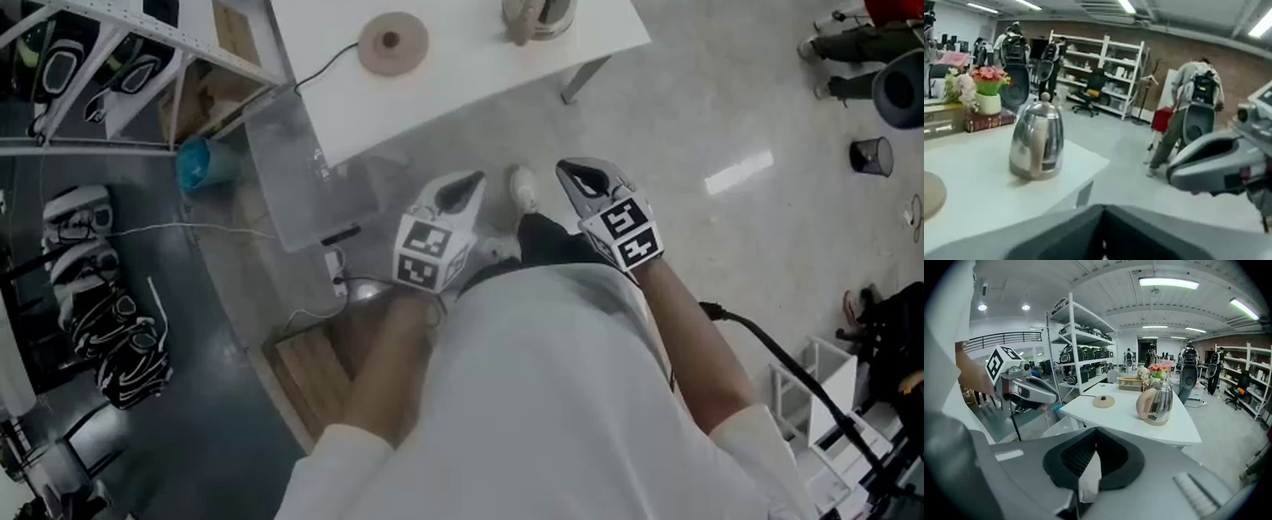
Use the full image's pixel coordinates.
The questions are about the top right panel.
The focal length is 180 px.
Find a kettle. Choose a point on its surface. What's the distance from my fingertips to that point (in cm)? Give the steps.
Where the fingertips would meet: at (1109, 201), depth ≈ 11.0 cm
Kettle: at (1037, 140), depth ≈ 41.7 cm
Forward = object depth − fingertip depth = 41.7 − 11.0 = 30.7 cm
Right of the fingertips ≈ -15.0 cm
Down from the fingertips ≈ -0.1 cm
Straight-line distance = √(forward² + right² + down²) = √(30.7² + (-15.0)² + (-0.1)²) = 34.2 cm
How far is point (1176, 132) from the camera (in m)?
1.917
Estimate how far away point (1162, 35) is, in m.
4.328
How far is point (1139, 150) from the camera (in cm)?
297.1
